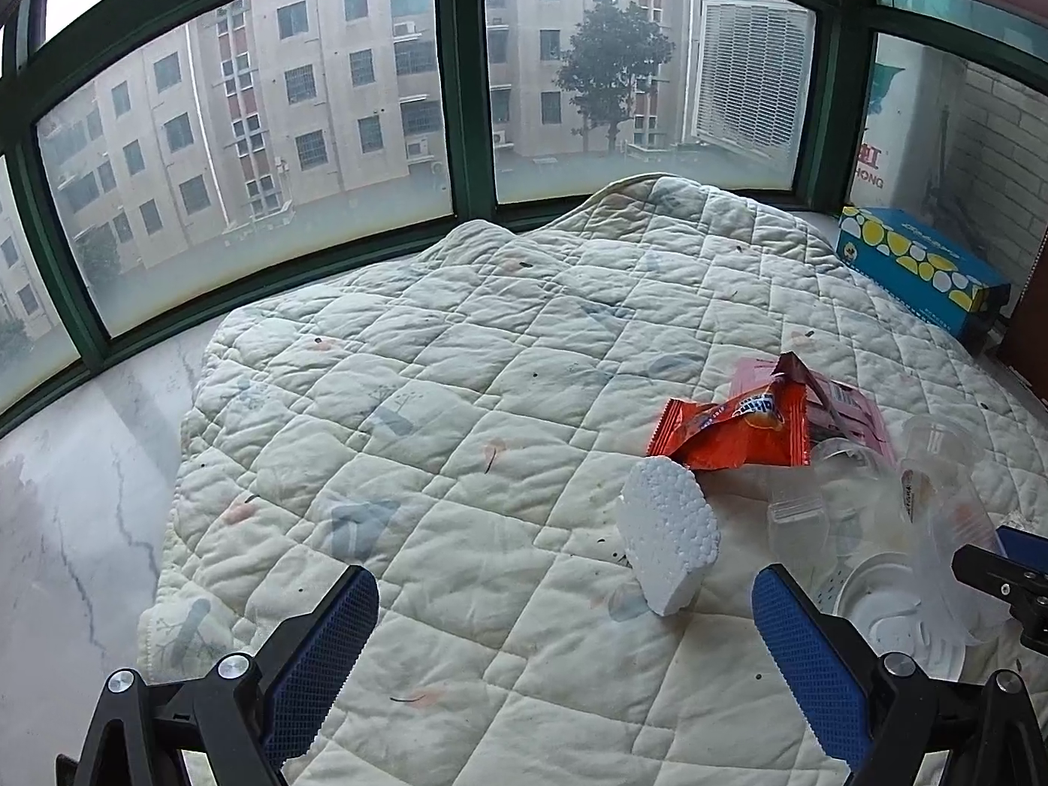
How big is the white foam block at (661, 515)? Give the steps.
Physical span ≈ 6.3 cm
Opposite edges: (639, 462), (695, 594)
Span in pixels = √((695 − 639)² + (594 − 462)²) = 143 px
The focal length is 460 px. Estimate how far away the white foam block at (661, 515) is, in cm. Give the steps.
Depth = focal length × physical span / span in pixels = 460 × 6.3 / 143 = 20.3 cm
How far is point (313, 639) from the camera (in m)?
0.077
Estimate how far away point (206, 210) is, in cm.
40.2
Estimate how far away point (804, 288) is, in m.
0.447
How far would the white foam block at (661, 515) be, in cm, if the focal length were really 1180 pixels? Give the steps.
Depth = focal length × physical span / span in pixels = 1180 × 6.3 / 143 = 52.0 cm
